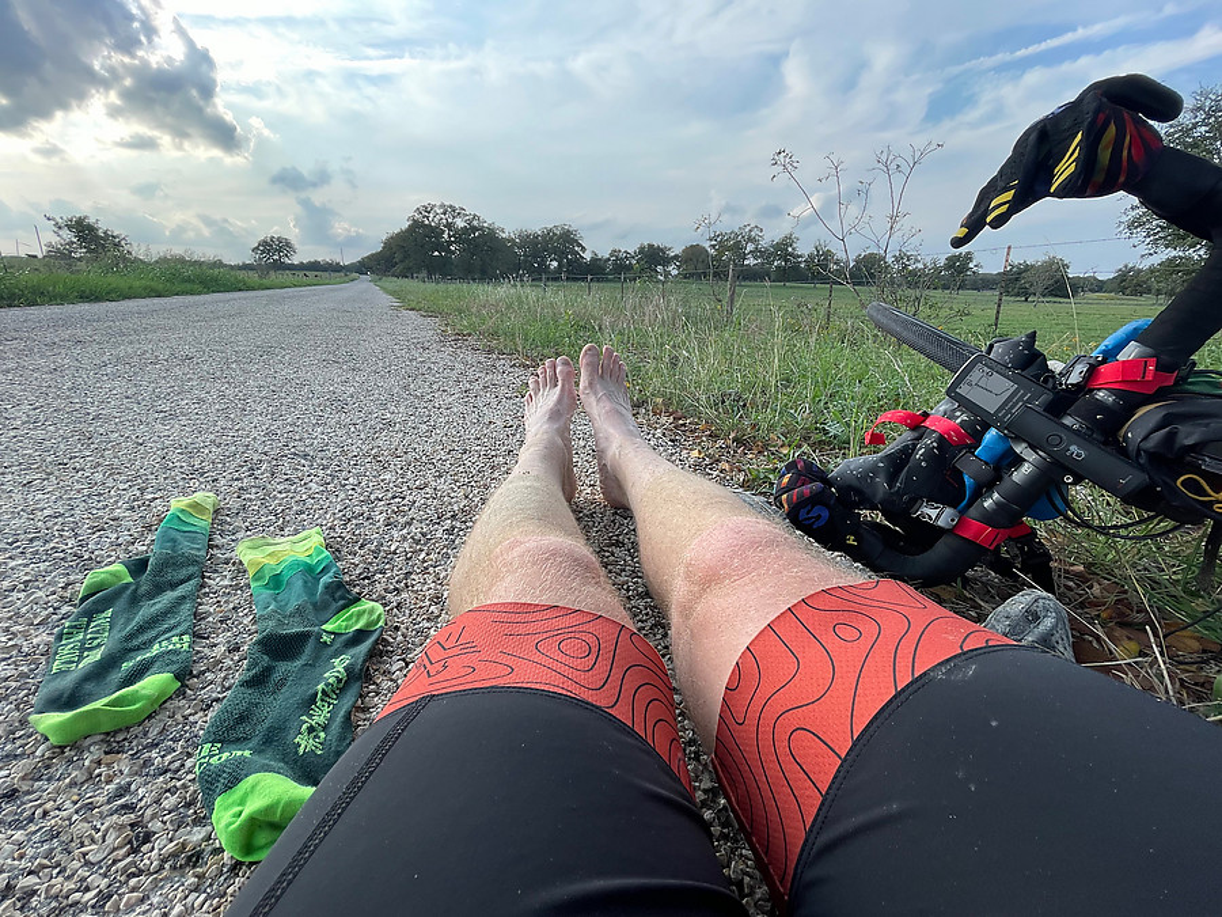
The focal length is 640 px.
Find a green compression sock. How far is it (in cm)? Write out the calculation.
Pixel: (285, 692)
Endpoints: (242, 857), (321, 531)
Span in the image = √((321 - 242)² + (857 - 531)²) = 335 px
True span ≈ 24.9 cm
Depth = focal length · true span / span in the image = 640 · 24.9 / 335 = 47.6 cm
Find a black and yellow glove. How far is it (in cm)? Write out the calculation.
Pixel: (1078, 150)
Endpoints: (951, 239), (1173, 90)
Span in the image = √((1173 - 951)² + (239 - 90)²) = 267 px
True span ≈ 17.0 cm
Depth = focal length · true span / span in the image = 640 · 17.0 / 267 = 40.7 cm
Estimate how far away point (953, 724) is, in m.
0.280
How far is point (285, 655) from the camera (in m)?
0.518
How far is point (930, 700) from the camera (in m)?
0.291
